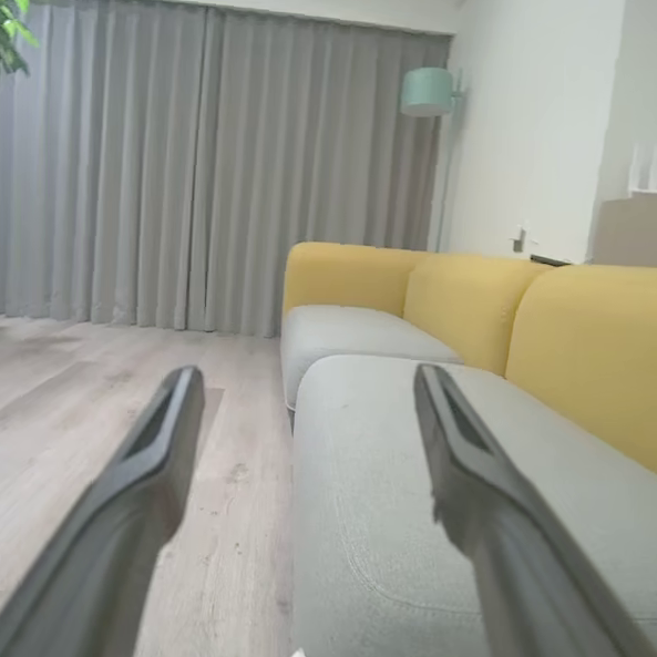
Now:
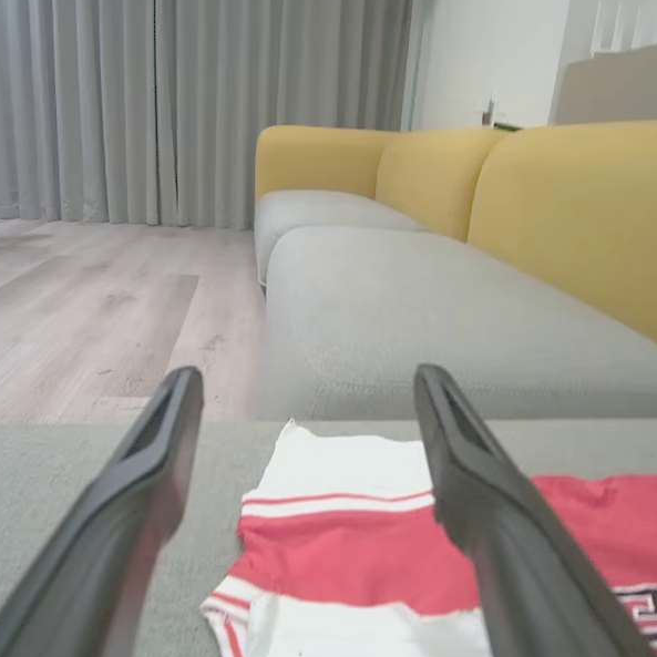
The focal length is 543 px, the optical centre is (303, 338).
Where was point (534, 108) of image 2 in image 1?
[569, 240]
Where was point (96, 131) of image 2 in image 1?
[132, 238]
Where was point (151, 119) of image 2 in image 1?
[185, 229]
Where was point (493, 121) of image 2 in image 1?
[527, 250]
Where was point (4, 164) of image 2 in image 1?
[41, 265]
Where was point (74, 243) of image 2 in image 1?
[100, 347]
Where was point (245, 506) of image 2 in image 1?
out of view
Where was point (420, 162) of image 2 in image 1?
[453, 287]
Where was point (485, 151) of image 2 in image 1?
[524, 284]
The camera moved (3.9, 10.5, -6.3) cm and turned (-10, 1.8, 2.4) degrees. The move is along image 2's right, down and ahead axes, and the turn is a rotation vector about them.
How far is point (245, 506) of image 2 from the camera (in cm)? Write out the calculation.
Same point in image 1: out of view, so can't triangulate
Depth by eye ≈ 30.1 cm
